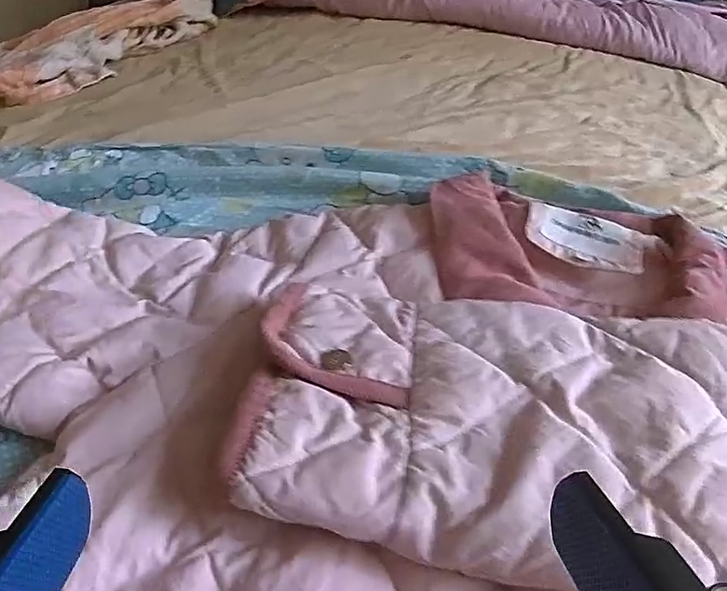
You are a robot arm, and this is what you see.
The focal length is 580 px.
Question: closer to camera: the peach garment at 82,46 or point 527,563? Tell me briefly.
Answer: Looks like point 527,563.

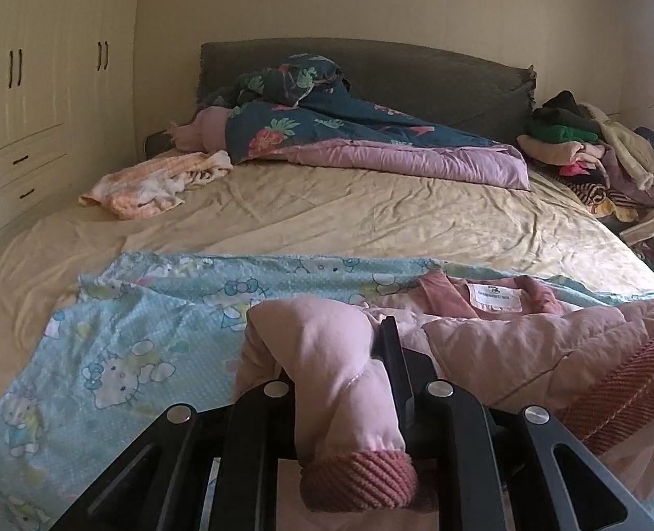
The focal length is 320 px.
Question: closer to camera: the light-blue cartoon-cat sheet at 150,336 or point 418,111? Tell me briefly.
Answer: Looks like the light-blue cartoon-cat sheet at 150,336.

